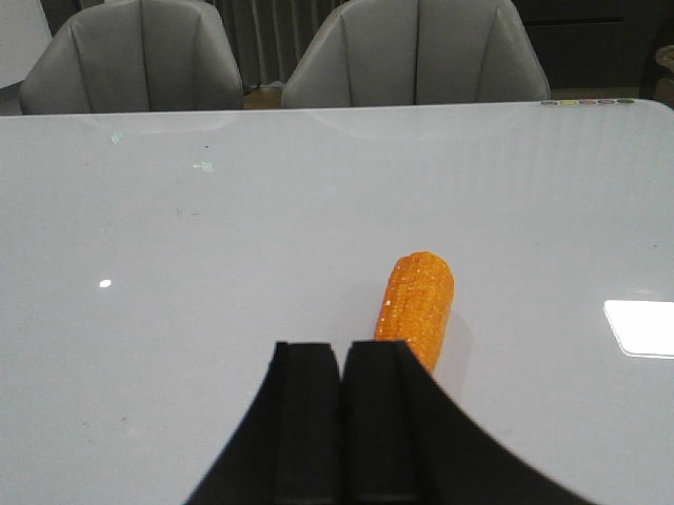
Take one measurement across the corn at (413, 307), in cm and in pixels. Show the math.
Physical size ≈ 4.2 cm
Edges: (384, 300), (447, 316)
Size in pixels = sqrt((447 - 384)^2 + (316 - 300)^2) = 65 px
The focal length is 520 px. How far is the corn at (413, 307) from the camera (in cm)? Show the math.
Depth = focal length * physical size / size in pixels = 520 * 4.2 / 65 = 33.6 cm
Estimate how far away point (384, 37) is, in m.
0.983
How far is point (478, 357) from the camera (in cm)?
35.1
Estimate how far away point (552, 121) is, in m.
0.739
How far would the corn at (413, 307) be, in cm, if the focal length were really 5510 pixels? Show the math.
Depth = focal length * physical size / size in pixels = 5510 * 4.2 / 65 = 356.0 cm
